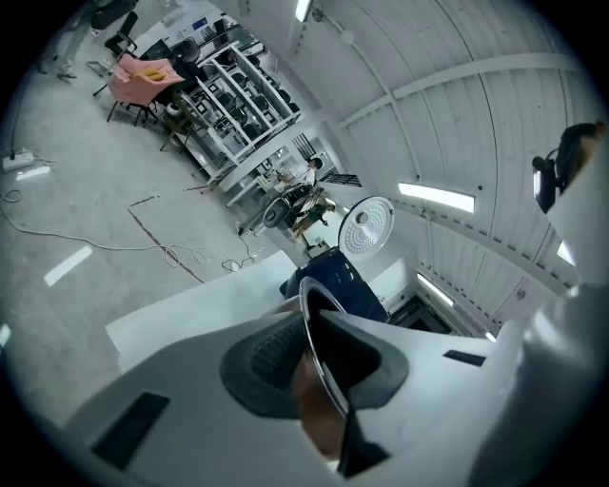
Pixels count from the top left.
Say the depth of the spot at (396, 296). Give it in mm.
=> Approx. 3963 mm
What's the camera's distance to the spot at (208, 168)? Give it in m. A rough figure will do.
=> Approx. 1.94 m
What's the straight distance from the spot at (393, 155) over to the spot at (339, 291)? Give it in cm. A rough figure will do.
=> Approx. 280 cm
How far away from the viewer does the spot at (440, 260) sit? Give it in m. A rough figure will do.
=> Approx. 2.56 m
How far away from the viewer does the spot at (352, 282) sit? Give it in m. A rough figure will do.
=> Approx. 0.30 m
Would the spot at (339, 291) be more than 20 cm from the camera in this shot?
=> Yes
